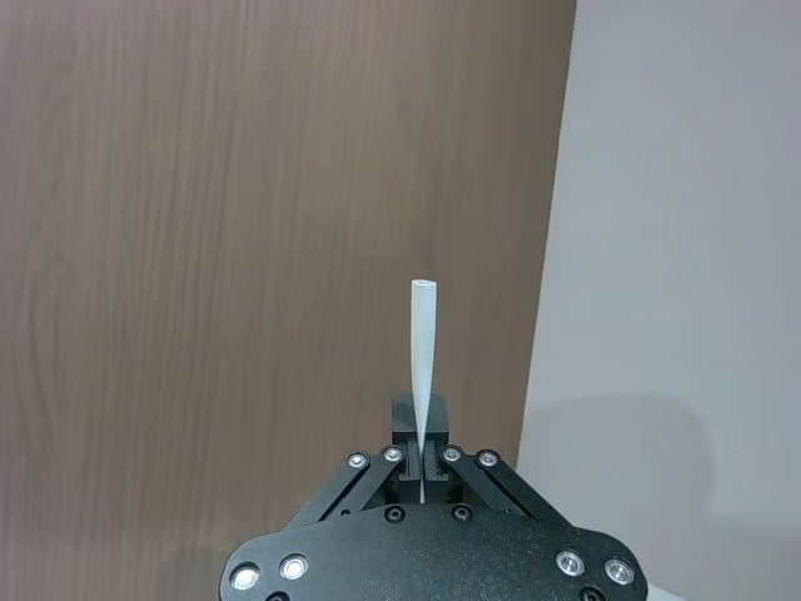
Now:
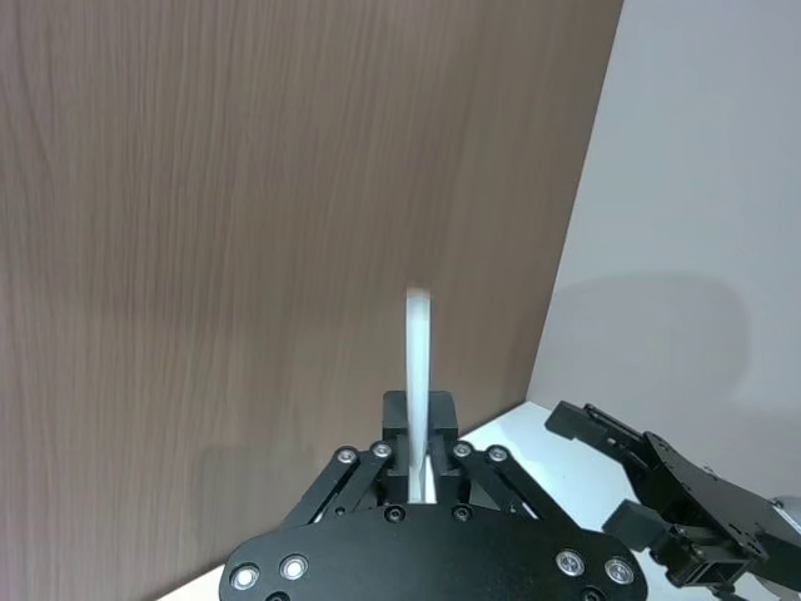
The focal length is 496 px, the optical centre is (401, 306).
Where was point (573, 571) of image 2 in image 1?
on the gripper
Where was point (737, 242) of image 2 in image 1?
[683, 370]
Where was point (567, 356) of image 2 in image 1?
[543, 481]
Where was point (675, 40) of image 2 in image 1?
[603, 197]
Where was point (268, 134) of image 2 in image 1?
[246, 350]
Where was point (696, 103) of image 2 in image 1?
[629, 249]
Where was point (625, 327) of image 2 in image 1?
[593, 451]
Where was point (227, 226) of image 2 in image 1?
[209, 437]
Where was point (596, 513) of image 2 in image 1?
out of view
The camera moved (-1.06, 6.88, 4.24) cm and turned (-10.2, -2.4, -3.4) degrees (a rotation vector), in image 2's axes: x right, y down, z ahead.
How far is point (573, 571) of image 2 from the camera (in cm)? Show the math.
Match in image 1: it moves with the camera, so can't triangulate
Depth by eye ≈ 9.6 cm
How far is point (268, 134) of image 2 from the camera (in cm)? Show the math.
Match in image 1: (246, 350)
Lens distortion: small
With the camera's turn undone = (246, 350) rotated by (10.2, 2.4, 3.4) degrees = (269, 253)
Shift in y = 253 − 134 = 119 px
Pixels from centre = 253 − 306 = -53 px
Depth = (focal length × move down − pixels from centre × move ahead) / shift = (496 × 6.88 − (-53) × 4.24) / 119 = (3412.48 − (-224.72)) / 119 = 3637.2 / 119 = 30.6 cm
